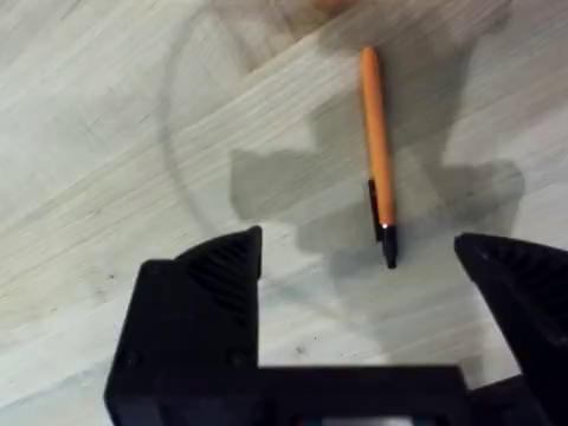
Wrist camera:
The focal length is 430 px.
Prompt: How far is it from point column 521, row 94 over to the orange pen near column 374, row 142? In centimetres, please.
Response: 9.0 centimetres

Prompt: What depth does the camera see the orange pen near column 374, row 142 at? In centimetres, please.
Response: 27.5 centimetres

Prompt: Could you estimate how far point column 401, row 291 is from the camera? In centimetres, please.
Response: 31.6 centimetres

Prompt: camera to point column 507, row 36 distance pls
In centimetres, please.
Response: 25.9 centimetres

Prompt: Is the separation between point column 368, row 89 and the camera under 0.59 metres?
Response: yep

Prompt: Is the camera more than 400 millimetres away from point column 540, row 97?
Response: nope

